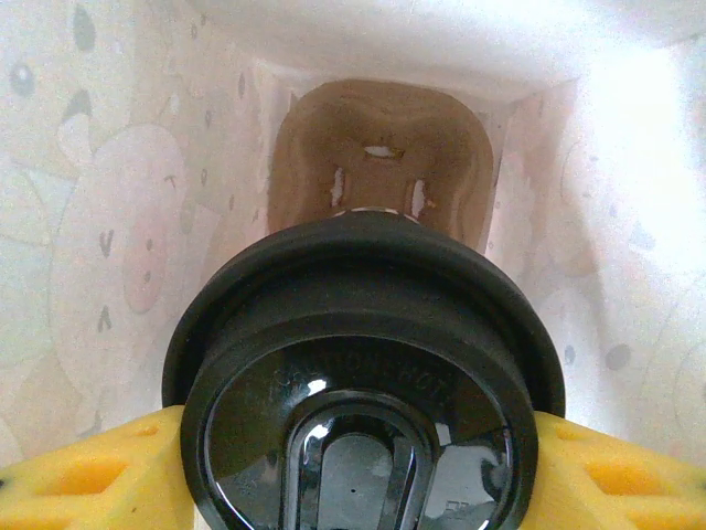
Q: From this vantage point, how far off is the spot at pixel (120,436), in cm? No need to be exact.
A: Its depth is about 8 centimeters.
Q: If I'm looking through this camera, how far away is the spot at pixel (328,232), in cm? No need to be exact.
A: It's 8 centimeters away.
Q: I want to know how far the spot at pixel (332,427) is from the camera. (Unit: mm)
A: The spot at pixel (332,427) sits about 76 millimeters away.
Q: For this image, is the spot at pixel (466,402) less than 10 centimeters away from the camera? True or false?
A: true
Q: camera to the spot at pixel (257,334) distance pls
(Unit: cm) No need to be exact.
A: I'd estimate 7 centimeters.
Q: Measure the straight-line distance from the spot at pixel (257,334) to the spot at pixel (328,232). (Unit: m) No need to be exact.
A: Best guess: 0.02 meters.
